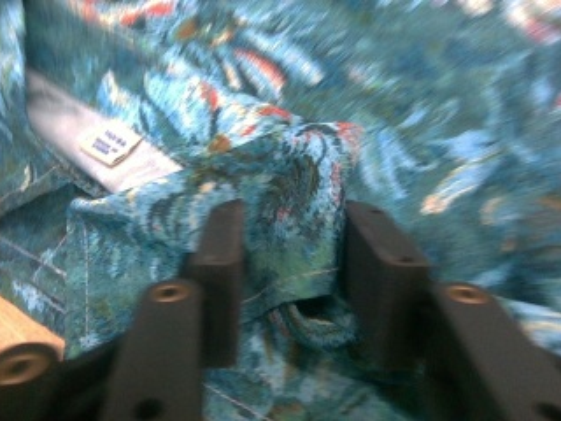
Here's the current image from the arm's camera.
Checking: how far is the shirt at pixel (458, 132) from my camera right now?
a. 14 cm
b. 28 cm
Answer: a.
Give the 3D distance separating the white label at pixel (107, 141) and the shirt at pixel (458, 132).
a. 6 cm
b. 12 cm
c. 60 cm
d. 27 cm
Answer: b.
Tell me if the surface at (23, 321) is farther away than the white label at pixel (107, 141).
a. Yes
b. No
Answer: b.
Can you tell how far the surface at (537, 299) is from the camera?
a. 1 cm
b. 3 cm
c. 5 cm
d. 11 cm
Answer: d.
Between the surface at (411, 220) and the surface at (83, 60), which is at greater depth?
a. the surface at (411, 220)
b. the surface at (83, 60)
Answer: b.
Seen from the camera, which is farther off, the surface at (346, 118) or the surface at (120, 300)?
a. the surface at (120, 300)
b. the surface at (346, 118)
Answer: b.
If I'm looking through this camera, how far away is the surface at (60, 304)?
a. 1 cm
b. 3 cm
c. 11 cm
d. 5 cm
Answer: c.
